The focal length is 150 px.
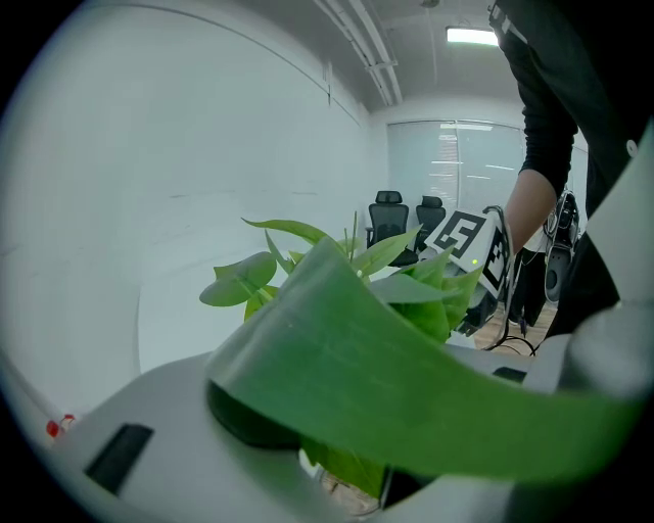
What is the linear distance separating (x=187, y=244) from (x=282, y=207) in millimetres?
592

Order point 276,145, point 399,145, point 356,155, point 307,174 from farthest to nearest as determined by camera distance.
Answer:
point 399,145 → point 356,155 → point 307,174 → point 276,145

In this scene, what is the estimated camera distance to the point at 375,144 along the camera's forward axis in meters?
2.135

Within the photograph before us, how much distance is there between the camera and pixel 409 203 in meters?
2.271

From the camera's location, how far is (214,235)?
0.616 metres

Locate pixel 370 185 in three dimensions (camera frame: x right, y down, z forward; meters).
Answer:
(0.655, -1.211, 2.261)

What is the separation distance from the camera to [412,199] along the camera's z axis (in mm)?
2228

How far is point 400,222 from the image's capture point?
1.949 m

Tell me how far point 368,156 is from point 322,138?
1.262 metres

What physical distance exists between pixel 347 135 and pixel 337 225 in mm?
1105

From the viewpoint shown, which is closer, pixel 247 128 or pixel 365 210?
pixel 247 128

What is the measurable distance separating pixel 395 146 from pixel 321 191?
1887 millimetres

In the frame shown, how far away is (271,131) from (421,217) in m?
2.156

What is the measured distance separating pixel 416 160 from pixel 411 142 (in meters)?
0.321

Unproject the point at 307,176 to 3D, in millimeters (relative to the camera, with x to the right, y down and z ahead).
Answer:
(-168, -652, 1084)

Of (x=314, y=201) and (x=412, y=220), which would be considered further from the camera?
(x=412, y=220)

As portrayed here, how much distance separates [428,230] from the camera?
6.706 ft

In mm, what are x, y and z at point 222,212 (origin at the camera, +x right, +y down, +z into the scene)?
(-509, -232, 632)

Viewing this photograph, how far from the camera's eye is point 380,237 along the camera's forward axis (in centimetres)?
201.4

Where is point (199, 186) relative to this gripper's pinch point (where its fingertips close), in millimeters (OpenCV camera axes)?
(-569, -381, 405)

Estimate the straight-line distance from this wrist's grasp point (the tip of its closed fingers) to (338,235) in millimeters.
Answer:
1546

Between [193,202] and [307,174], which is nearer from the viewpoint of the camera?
[193,202]

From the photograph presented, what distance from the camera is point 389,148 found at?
2104 millimetres

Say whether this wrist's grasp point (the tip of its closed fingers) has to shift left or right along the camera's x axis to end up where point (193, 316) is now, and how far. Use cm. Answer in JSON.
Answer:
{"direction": "left", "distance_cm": 38.0}

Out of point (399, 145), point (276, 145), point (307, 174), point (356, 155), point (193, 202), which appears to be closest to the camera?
point (193, 202)

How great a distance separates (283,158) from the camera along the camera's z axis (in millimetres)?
872
